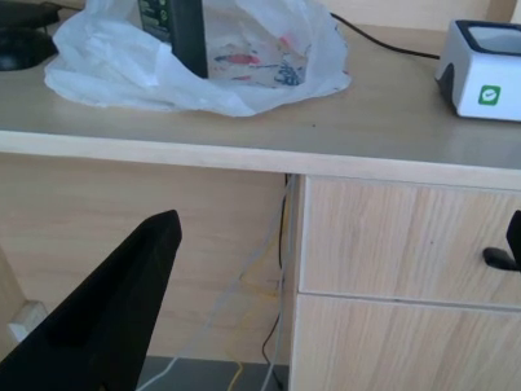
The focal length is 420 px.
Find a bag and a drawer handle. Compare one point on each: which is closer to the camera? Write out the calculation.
Bag: pixel (278, 47), depth ≈ 49.6 cm
Drawer handle: pixel (499, 259), depth ≈ 37.1 cm
Compare the depths: 37.1 < 49.6
Closer: drawer handle
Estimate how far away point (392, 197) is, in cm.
35.0
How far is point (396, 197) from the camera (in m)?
0.350
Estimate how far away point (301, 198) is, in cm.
35.9
